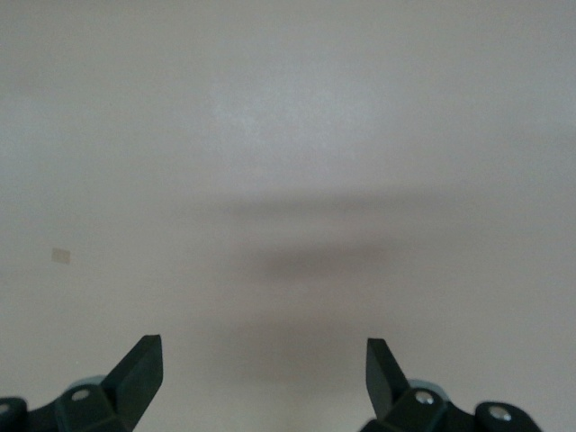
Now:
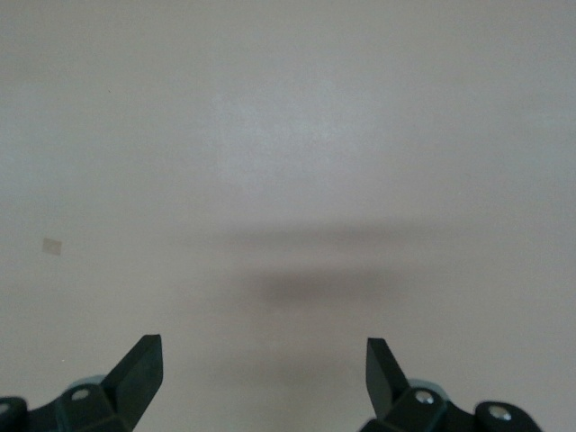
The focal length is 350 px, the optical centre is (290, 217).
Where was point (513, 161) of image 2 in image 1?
[510, 167]
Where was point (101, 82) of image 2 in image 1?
[101, 95]
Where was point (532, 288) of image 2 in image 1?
[526, 288]
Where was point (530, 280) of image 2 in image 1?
[524, 281]
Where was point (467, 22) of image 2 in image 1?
[466, 29]
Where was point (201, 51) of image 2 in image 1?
[200, 62]
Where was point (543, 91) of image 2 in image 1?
[540, 97]
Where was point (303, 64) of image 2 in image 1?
[302, 73]
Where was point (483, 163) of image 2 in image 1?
[480, 169]
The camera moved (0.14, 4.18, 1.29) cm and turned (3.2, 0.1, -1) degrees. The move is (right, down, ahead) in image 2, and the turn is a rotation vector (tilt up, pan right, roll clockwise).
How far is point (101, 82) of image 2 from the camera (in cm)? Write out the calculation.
In image 1: (101, 95)
Lens distortion: small
Without the rotation = (101, 95) rotated by (-3.2, -0.1, 1) degrees = (106, 113)
Parallax in y = 113 - 82 = 31 px
Pixels from centre = 113 - 217 = -104 px
Depth = (focal length * move down - pixels from centre * move ahead) / parallax = (350 * 4.18 - (-104) * 1.29) / 31 = (1463 - (-134.16)) / 31 = 1597.16 / 31 = 51.5 cm
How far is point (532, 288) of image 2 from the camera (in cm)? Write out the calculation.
In image 1: (526, 288)
Lens distortion: small
Without the rotation = (526, 288) rotated by (-3.2, -0.1, 1) degrees = (527, 313)
Parallax in y = 313 - 288 = 25 px
Pixels from centre = 313 - 217 = 96 px
Depth = (focal length * move down - pixels from centre * move ahead) / parallax = (350 * 4.18 - 96 * 1.29) / 25 = (1463 - 123.84) / 25 = 1339.16 / 25 = 53.6 cm
